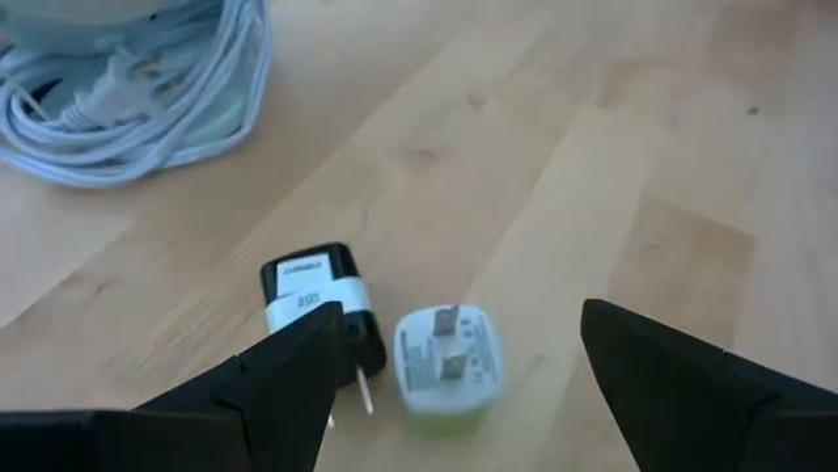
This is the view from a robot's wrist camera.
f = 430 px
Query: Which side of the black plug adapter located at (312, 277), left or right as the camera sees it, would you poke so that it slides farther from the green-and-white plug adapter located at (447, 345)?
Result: Right
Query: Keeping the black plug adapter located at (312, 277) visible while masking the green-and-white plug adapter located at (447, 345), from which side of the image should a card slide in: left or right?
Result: Right
